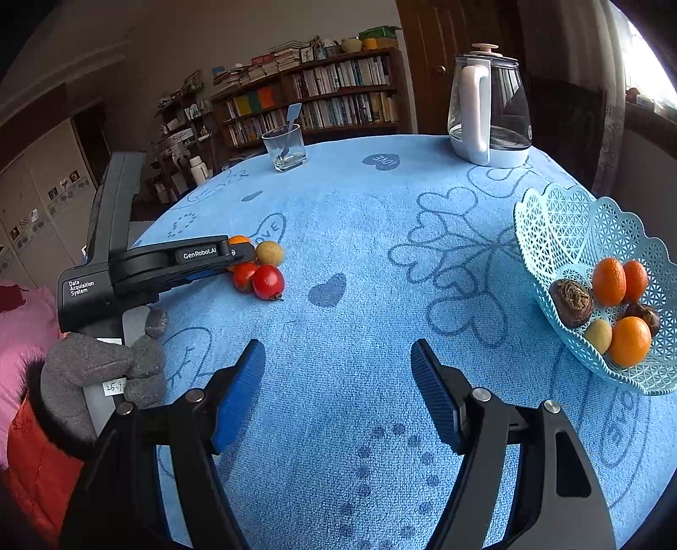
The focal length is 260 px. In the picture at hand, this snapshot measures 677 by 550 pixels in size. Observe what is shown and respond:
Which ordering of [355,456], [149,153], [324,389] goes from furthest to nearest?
[149,153], [324,389], [355,456]

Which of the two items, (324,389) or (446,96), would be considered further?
(446,96)

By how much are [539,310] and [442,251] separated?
0.102 meters

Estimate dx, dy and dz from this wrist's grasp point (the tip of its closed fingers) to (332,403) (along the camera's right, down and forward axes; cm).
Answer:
(-0.3, 4.1, 1.6)

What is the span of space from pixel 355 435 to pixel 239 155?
2528 millimetres

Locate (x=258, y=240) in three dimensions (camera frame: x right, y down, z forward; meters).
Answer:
(-0.090, -0.043, 0.292)

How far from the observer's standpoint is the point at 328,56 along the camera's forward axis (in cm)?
127.2

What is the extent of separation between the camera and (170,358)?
18.9 cm

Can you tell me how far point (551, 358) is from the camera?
12.4 centimetres

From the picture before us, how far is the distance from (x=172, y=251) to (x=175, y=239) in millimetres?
253

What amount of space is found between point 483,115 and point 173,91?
3.250 metres

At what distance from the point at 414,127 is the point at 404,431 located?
1916 mm

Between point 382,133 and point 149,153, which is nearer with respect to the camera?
point 382,133

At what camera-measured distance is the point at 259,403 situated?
0.151 m

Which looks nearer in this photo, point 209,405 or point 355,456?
point 209,405

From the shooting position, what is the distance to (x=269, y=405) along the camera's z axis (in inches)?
5.89

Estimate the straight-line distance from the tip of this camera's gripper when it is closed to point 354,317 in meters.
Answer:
0.061

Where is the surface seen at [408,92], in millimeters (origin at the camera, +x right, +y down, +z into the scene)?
(485, -1236, 1366)

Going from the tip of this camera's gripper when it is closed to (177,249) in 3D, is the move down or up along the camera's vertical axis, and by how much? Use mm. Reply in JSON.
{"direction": "up", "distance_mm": 53}

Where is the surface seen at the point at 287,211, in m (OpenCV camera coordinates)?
(-0.061, -0.083, 0.318)

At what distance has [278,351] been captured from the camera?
180mm

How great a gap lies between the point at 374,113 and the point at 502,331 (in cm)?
174.5

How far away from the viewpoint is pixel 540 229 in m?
0.176

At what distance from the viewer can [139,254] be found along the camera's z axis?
4.42 inches

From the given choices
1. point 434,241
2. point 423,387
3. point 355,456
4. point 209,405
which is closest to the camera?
point 209,405

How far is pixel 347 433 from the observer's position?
5.08 inches

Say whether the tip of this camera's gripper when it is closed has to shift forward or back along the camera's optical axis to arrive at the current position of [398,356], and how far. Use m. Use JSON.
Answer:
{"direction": "forward", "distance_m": 0.030}
